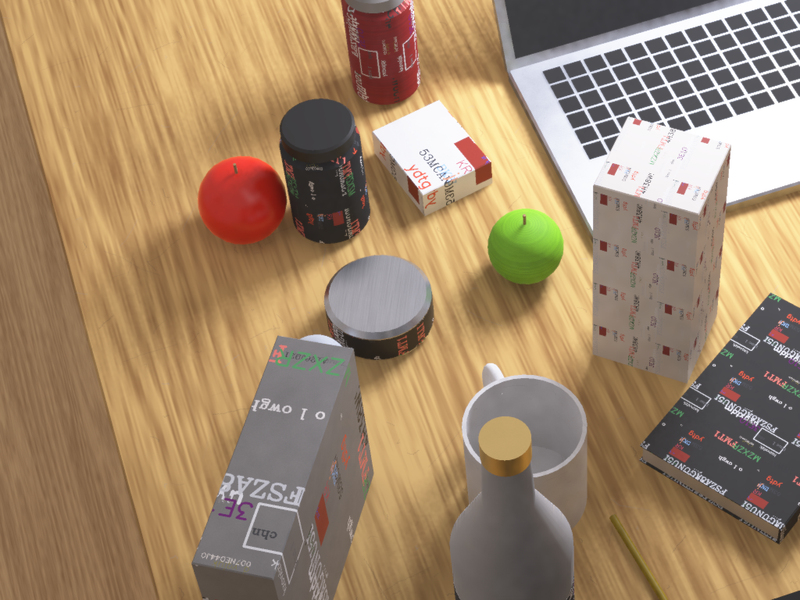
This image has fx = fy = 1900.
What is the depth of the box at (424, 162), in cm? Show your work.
Actual size: about 7.1 cm
Edge pixels: (399, 183), (464, 131)
Apparent size = sqrt((464 - 399)^2 + (183 - 131)^2) = 83 px
Distance from the camera = focal length * actual size / apparent size = 1900 * 7.1 / 83 = 162.5 cm
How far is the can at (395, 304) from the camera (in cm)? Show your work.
Actual size: about 8.3 cm
Edge pixels: (327, 316), (432, 298)
Apparent size = sqrt((432 - 327)^2 + (316 - 298)^2) = 107 px
Distance from the camera = focal length * actual size / apparent size = 1900 * 8.3 / 107 = 147.4 cm
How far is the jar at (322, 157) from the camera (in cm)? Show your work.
Actual size: about 12.2 cm
Edge pixels: (311, 99), (338, 241)
Apparent size = sqrt((338 - 311)^2 + (241 - 99)^2) = 145 px
Distance from the camera = focal length * actual size / apparent size = 1900 * 12.2 / 145 = 159.9 cm
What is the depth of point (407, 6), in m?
1.59
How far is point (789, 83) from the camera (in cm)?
162.7
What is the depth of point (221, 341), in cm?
151.9
